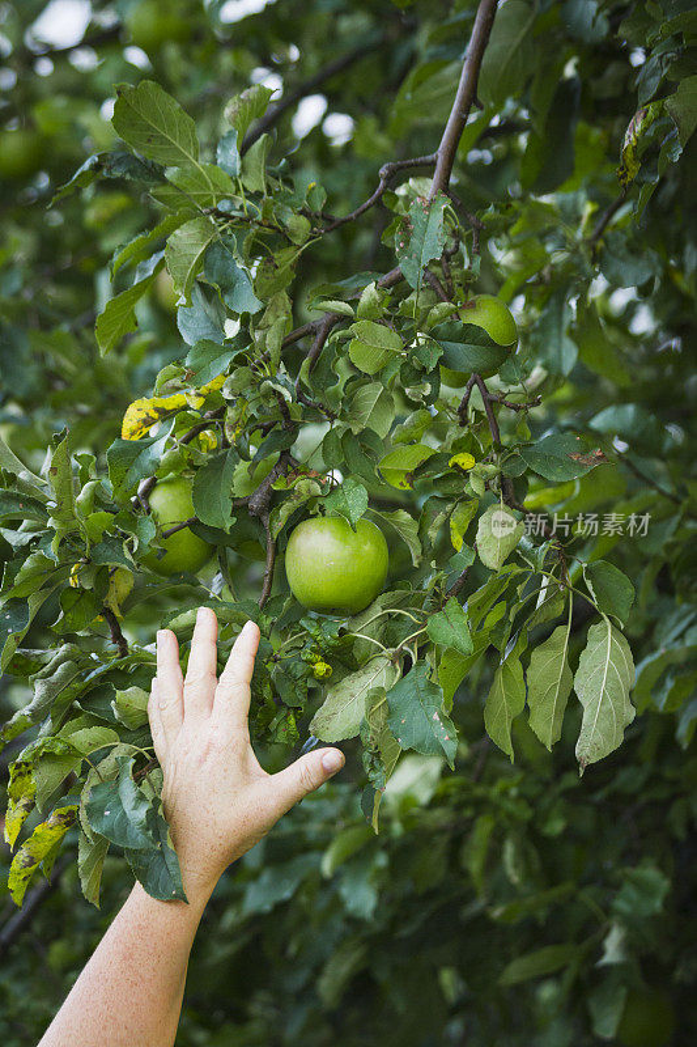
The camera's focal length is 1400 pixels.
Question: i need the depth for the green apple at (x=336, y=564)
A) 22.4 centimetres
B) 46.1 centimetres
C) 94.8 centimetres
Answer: C

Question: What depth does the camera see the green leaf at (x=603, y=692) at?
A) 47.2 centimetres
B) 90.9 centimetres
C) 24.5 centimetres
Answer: B

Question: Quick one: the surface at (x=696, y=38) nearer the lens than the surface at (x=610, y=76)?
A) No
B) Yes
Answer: B

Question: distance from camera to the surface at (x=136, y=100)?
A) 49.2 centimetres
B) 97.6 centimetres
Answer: B

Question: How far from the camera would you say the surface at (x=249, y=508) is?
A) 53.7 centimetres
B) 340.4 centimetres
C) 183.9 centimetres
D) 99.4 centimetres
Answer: D

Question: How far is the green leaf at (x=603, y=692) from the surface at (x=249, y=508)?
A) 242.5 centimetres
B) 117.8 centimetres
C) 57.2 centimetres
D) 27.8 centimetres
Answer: D

